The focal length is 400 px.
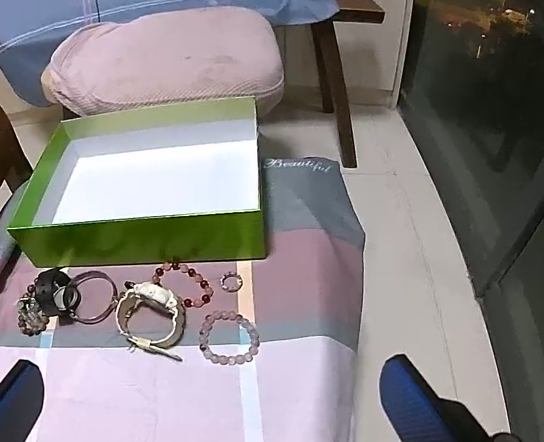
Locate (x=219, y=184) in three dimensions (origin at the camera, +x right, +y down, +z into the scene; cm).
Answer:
(-6.4, -4.6, 49.6)

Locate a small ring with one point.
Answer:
[232, 281]

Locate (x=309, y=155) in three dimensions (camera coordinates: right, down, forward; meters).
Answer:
(0.116, -0.199, 1.217)

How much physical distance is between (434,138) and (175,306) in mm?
1062

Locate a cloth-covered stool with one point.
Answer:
[155,411]

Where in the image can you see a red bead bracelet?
(184, 283)

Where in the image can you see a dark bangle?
(94, 306)

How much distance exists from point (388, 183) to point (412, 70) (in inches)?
17.39

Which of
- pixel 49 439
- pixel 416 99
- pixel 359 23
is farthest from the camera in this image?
pixel 416 99

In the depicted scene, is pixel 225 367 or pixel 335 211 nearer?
pixel 225 367

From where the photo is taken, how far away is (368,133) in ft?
4.27

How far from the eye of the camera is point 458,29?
0.93 meters

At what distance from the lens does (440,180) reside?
1129mm

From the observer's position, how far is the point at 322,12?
89.6 cm

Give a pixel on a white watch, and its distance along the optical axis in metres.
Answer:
(152,316), 0.377 metres

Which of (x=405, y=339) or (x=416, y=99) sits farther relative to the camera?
(x=416, y=99)

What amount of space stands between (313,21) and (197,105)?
549 mm

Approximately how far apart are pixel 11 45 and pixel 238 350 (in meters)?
1.00

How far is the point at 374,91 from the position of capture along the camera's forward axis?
1355mm

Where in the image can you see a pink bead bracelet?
(228, 337)

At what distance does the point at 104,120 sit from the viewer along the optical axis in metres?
0.51

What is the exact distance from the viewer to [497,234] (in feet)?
2.77

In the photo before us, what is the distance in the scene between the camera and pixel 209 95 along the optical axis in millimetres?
528
